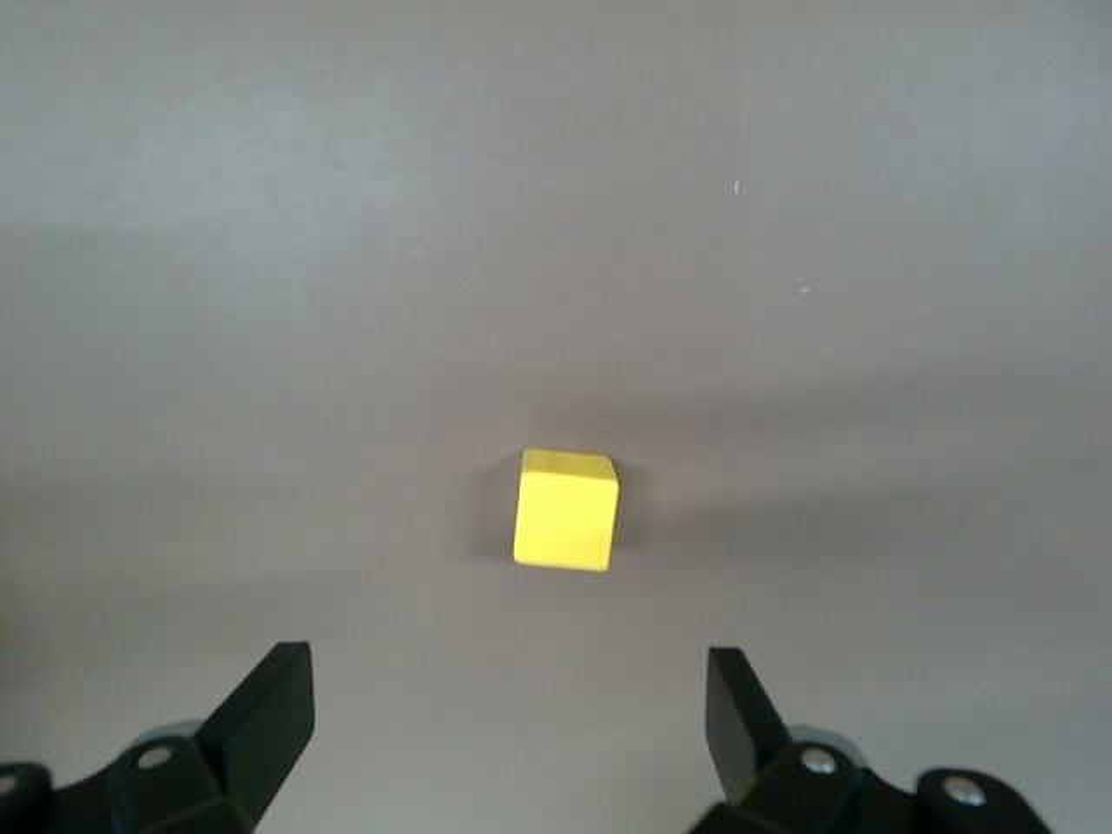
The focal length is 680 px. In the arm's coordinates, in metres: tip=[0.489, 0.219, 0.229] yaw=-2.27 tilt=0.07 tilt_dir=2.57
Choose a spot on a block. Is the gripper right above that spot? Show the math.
Block: pixel (567, 509)
Going straight down, the gripper lands at: (531, 473)
Gap right in the picture ≈ 0.017 m
Gap up in the picture ≈ -0.019 m
Picture right, in the arm's axes = (cos(yaw), sin(yaw)) = (cos(-2.27), sin(-2.27)) = (-0.644, -0.765)
Picture up, in the arm's axes = (-sin(yaw), cos(yaw)) = (0.765, -0.644)
Move = gap right × picture right + gap up × picture up = 0.017 × (-0.644, -0.765) + (-0.019) × (0.765, -0.644) = (-0.025, -0.001) m
Goal = tip + move = (0.489, 0.219) + (-0.025, -0.001) = (0.464, 0.218) m
Distance to move = √((-0.025)² + (-0.001)²) = 0.025 m
Lined up (within 0.02 m)? 0.025 ≥ 0.02, so no
